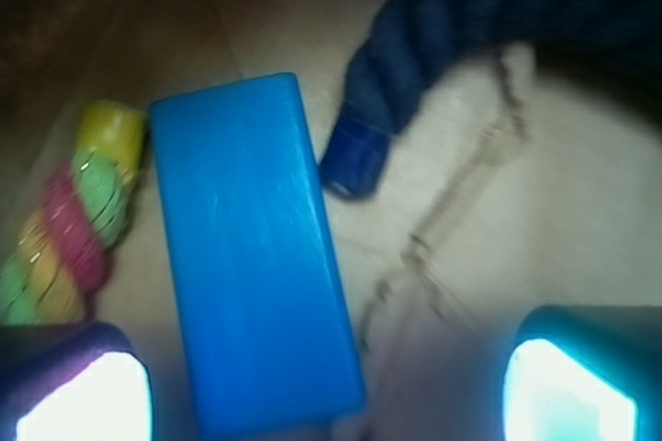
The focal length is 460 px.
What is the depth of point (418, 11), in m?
0.100
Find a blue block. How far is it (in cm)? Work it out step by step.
Location: (268, 342)
Opposite edges: (217, 88), (285, 426)
Size in pixels = √((285 − 217)² + (426 − 88)²) = 345 px
True size ≈ 6.8 cm
Distance from the camera = focal length × true size ÷ size in pixels = 460 × 6.8 ÷ 345 = 9.1 cm
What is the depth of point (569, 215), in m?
0.103
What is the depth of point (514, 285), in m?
0.102
